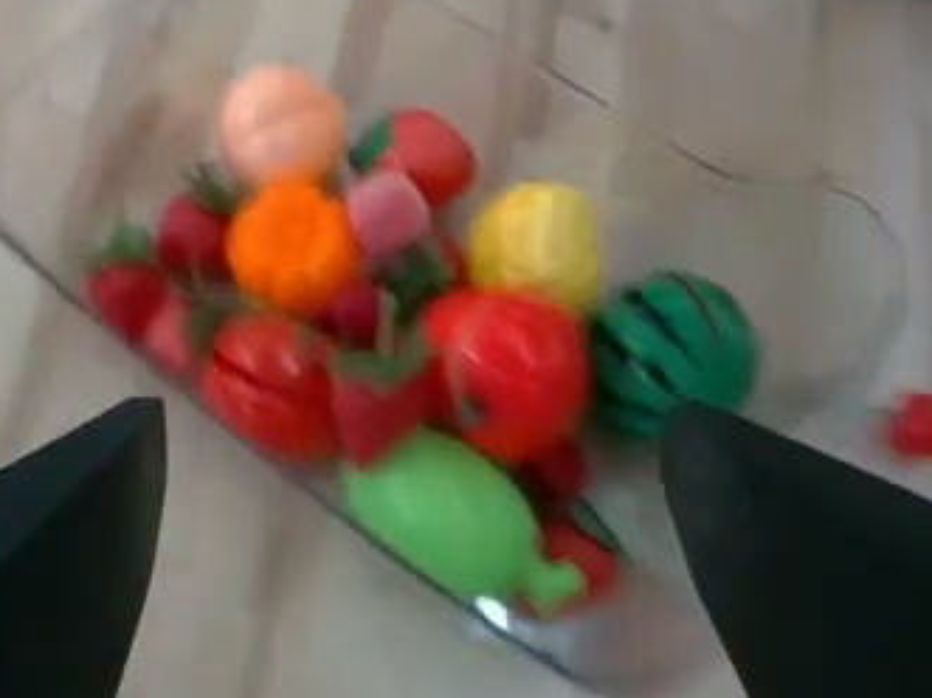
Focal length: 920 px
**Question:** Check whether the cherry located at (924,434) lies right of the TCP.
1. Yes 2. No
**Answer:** 1.

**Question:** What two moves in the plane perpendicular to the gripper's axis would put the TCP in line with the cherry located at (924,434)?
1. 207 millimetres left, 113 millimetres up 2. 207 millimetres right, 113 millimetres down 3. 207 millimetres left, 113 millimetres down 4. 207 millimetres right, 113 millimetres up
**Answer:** 2.

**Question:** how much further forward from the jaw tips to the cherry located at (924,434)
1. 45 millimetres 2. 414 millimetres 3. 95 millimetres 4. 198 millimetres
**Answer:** 4.

